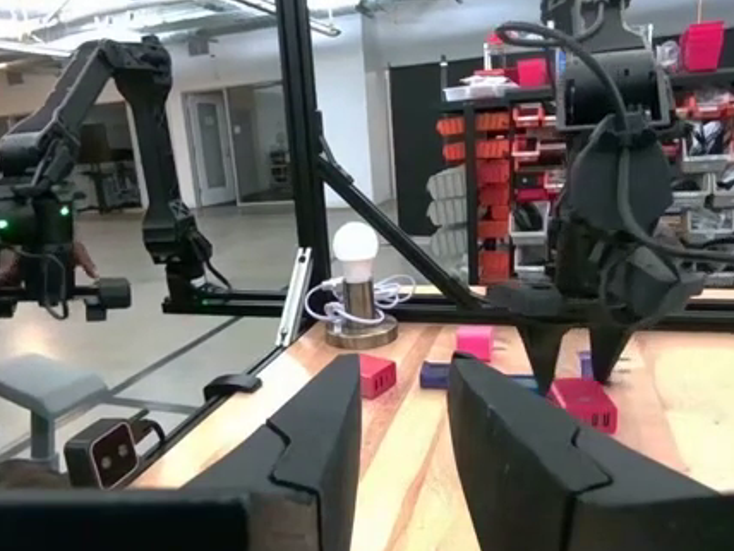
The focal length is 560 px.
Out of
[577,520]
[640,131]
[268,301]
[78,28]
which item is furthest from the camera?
[78,28]

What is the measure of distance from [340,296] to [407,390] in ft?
0.73

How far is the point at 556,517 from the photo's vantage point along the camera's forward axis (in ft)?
0.20

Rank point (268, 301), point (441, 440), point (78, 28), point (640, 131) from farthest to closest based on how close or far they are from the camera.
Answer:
point (78, 28) > point (268, 301) > point (441, 440) > point (640, 131)

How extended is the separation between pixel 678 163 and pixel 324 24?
13.117 feet

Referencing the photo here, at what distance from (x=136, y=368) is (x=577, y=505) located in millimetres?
3086

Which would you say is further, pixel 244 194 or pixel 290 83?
pixel 244 194

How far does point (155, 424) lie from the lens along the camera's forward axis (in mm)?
499

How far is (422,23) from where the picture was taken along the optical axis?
5120mm

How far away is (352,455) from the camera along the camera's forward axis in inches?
3.31

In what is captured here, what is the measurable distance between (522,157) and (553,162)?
0.436 feet

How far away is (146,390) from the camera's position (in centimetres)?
257.8

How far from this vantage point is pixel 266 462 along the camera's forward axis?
2.48 inches

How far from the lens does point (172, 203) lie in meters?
0.83

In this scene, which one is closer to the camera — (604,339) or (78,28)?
(604,339)

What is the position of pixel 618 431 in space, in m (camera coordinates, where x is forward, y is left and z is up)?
(0.472, -0.211, -0.132)

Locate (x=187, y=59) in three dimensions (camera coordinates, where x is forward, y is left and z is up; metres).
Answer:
(5.320, 1.733, 2.083)

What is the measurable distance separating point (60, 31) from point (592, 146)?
5.89m

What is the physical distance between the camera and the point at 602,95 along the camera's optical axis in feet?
1.39

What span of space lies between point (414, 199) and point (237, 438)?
4158mm

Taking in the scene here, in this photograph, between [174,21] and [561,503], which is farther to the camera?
[174,21]

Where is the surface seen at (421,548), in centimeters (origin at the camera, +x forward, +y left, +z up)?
(35.3, -3.4, -17.4)

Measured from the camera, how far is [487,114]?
2.51 meters
